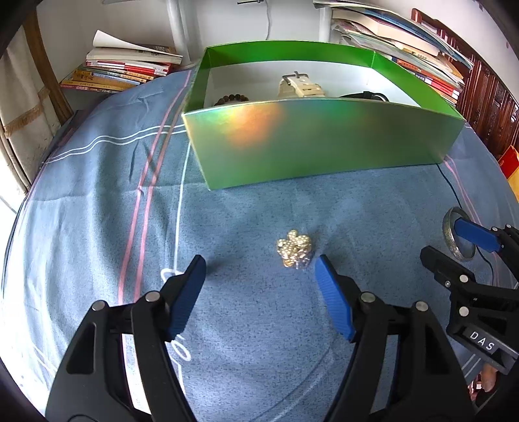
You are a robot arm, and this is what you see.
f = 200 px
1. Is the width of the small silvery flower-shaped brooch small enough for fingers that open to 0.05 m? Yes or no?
yes
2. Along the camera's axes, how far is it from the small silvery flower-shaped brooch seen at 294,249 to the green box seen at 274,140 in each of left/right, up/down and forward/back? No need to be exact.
0.01 m left, 0.07 m up, 0.00 m forward
